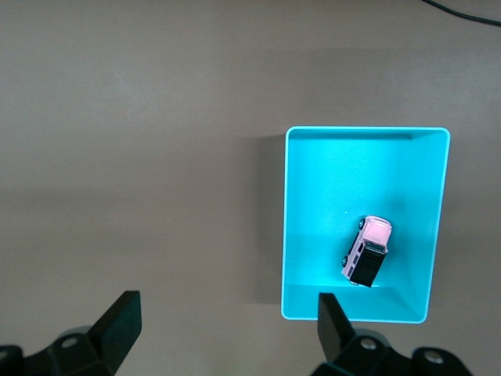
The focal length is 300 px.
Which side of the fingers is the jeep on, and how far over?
Right: 8.8 inches
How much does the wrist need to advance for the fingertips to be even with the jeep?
14.4 inches
